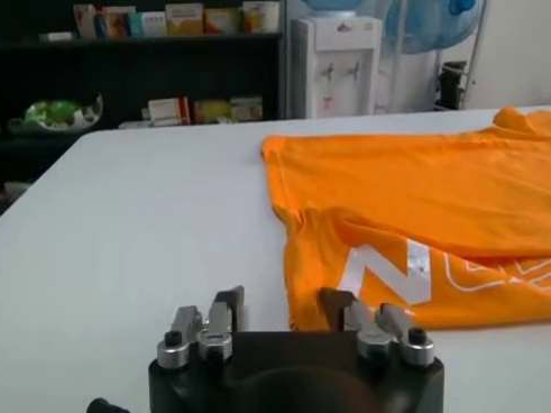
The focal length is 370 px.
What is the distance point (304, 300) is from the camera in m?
0.23

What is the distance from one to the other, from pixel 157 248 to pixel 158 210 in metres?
0.06

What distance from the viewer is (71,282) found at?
263 millimetres

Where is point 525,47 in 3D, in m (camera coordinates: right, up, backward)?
(1.247, 0.789, -1.886)

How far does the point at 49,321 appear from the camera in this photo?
0.757 feet

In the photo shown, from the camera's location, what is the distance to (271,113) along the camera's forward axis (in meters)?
1.79

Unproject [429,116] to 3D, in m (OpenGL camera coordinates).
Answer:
(0.240, 0.141, -0.587)

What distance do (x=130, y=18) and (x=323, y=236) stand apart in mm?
1586

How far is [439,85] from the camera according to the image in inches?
72.93

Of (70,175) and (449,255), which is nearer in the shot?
(449,255)

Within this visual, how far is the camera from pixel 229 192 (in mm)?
381

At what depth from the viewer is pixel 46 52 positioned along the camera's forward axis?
1.56 meters

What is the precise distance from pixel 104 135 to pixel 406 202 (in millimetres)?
437

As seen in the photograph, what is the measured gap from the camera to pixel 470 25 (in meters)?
1.39

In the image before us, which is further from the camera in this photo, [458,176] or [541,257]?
[458,176]

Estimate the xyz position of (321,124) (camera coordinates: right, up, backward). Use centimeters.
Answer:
(7.0, 12.5, -56.7)

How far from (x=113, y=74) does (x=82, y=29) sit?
206 mm

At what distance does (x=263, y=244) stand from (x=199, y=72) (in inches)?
61.39

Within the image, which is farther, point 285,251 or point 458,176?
point 458,176

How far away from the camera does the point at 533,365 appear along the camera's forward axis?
19.9 centimetres

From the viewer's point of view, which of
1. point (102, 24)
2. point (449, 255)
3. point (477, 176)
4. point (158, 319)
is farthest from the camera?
point (102, 24)

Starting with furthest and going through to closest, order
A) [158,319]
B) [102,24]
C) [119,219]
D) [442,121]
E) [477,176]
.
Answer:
[102,24] > [442,121] > [477,176] > [119,219] > [158,319]

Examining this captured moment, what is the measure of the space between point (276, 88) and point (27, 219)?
60.70 inches
